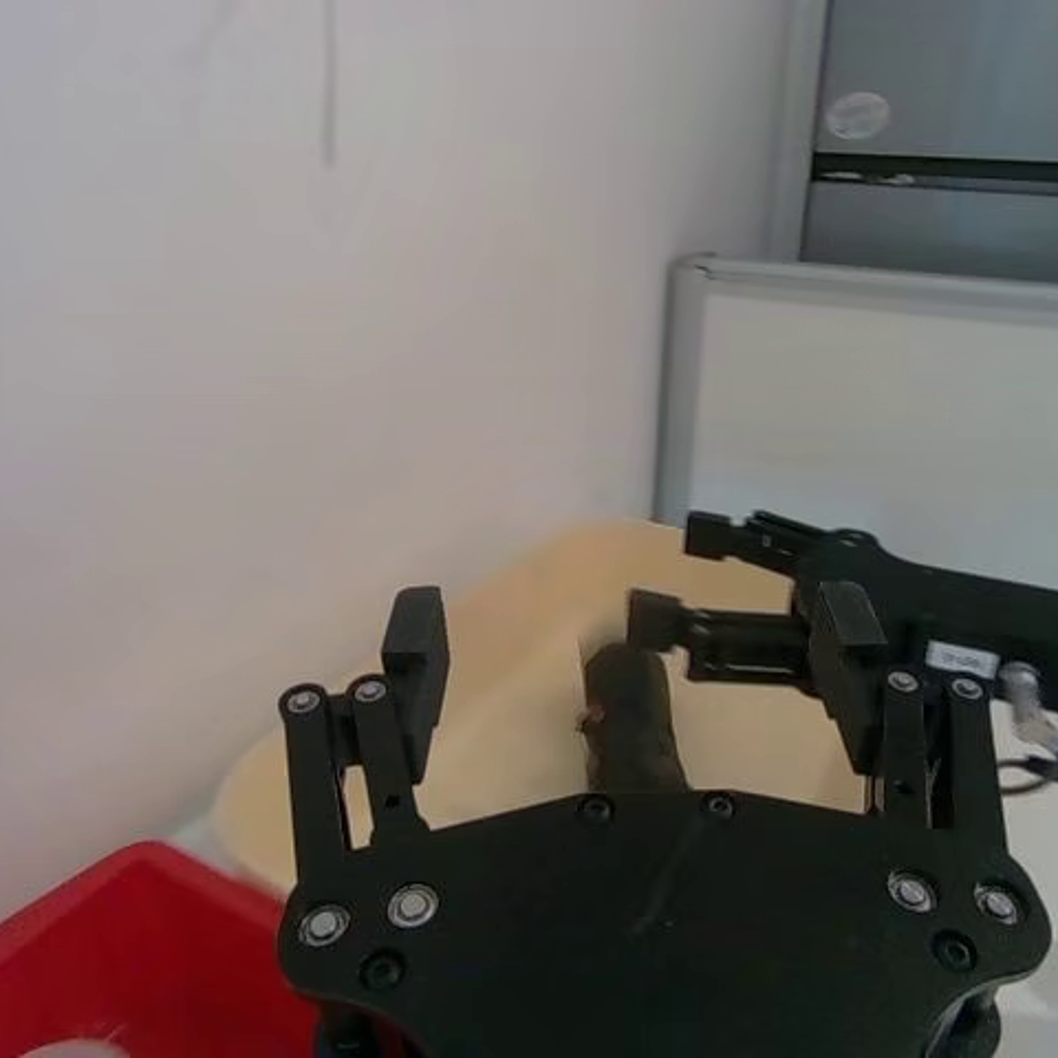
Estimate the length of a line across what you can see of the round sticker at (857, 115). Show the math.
True size: about 7.6 cm
Endpoints: (827, 115), (889, 115)
Size in pixels = 889 - 827 = 62 px
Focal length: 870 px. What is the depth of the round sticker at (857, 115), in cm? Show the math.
Distance from the camera = focal length * true size / size in pixels = 870 * 7.6 / 62 = 106.6 cm
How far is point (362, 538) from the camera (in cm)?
53.1
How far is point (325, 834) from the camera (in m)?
0.13
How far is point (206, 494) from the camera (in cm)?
41.9
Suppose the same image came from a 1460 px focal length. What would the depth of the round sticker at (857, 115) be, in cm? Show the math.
Distance from the camera = focal length * true size / size in pixels = 1460 * 7.6 / 62 = 179.0 cm
